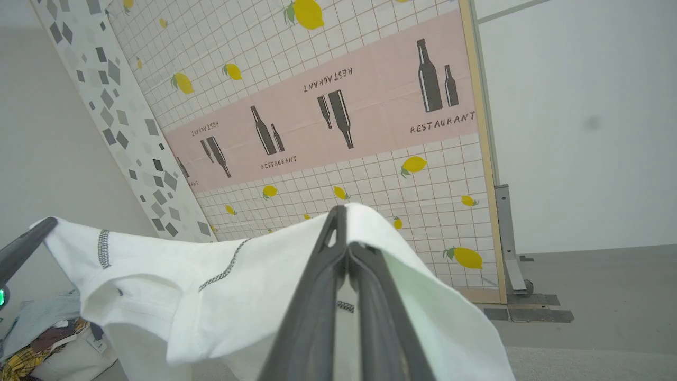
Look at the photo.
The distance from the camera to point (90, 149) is 135.5 centimeters.
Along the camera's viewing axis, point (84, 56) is 118.0 centimeters out.
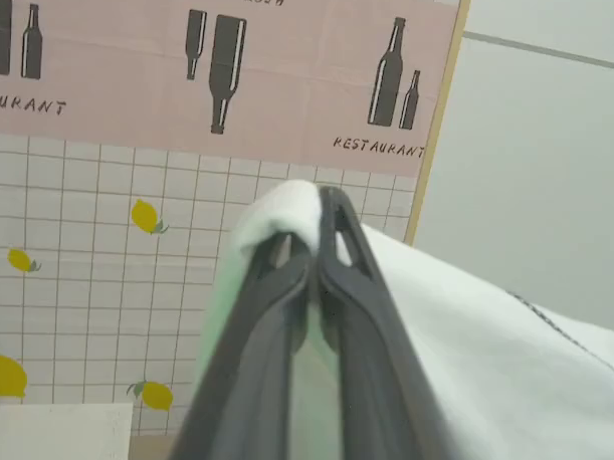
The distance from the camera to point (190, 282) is 84.3 centimeters.
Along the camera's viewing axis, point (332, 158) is 82.5 centimeters out.
